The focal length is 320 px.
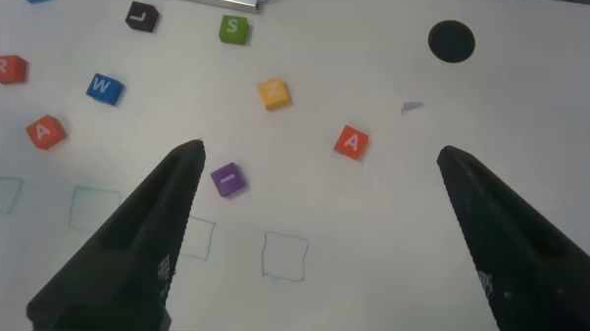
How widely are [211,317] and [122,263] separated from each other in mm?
312

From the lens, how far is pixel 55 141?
1.249ft

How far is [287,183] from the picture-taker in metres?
0.374

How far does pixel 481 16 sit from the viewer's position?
408 mm

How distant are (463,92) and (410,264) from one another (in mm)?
220

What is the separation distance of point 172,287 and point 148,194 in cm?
30.1

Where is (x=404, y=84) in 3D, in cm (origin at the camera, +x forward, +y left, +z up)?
(39.3, -13.6, 10.0)

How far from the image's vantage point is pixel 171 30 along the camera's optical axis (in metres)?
0.410

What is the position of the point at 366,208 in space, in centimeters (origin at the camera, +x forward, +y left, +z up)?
(36.8, -8.2, -4.9)

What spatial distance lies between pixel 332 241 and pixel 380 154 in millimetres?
117

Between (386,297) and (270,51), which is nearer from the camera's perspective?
(386,297)

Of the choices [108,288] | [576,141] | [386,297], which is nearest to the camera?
[108,288]

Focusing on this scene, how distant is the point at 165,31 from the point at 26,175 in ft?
0.797

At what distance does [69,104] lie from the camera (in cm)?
39.5

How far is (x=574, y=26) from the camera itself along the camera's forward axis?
1.327 ft

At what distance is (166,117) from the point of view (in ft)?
1.279

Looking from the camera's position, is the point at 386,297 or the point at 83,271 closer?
the point at 83,271

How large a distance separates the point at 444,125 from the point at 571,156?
0.155 m

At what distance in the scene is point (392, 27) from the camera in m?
0.407

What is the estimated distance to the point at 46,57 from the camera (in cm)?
40.6

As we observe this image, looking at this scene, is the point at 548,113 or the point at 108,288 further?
the point at 548,113

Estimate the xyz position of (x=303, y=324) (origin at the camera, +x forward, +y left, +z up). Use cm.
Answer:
(34.6, -0.9, -17.4)

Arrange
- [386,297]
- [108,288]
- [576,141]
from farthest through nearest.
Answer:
[576,141], [386,297], [108,288]
